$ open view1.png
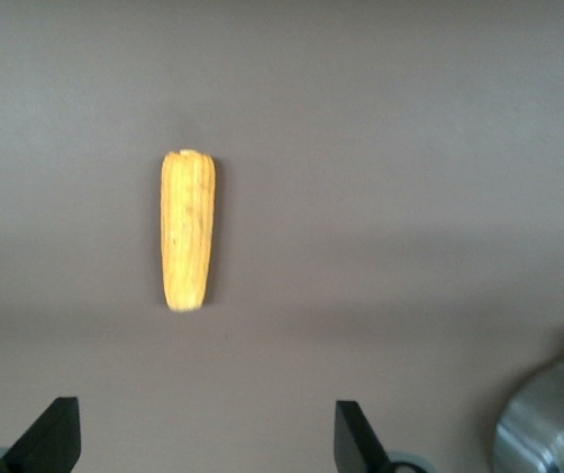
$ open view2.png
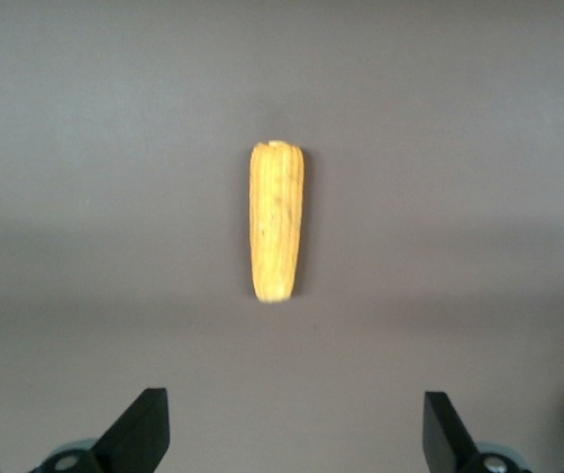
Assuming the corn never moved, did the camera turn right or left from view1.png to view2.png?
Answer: left
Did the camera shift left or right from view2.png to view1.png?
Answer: right
